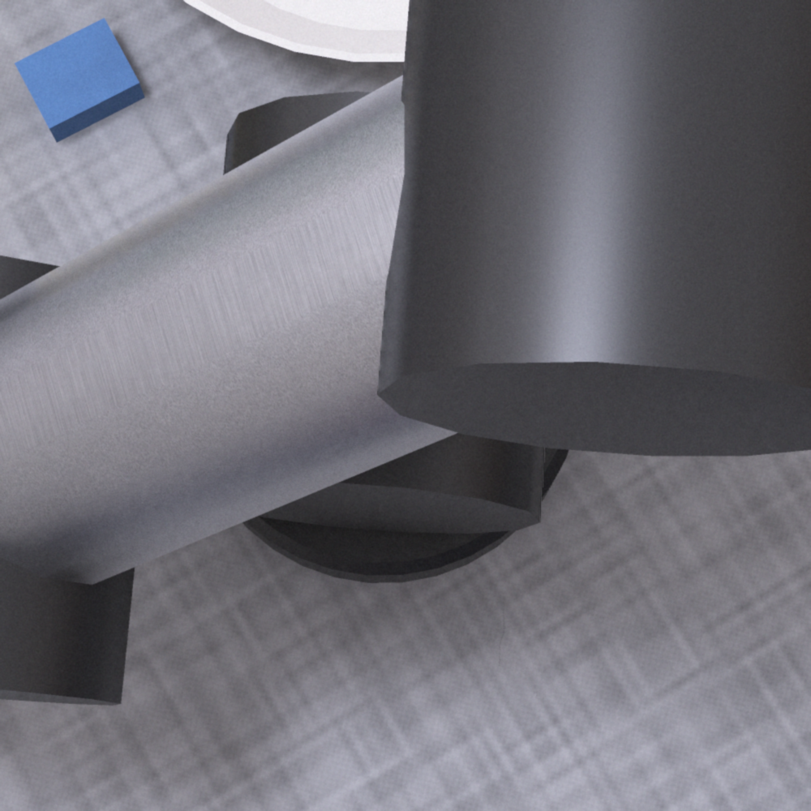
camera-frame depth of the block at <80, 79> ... 29.5 inches
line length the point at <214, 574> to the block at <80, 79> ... 7.3 inches
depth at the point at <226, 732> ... 28.5 inches
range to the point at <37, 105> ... 29.4 inches
